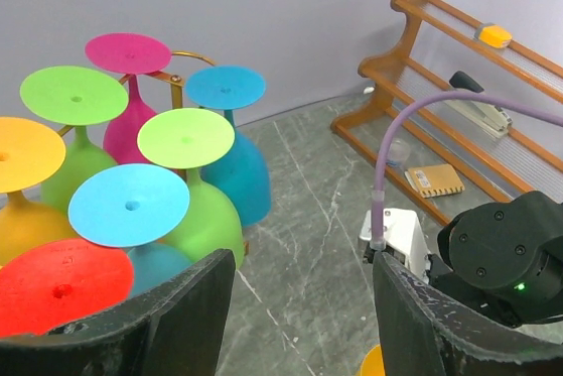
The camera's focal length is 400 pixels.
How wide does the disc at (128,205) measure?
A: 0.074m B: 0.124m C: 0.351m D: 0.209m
A

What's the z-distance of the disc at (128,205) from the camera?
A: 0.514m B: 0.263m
B

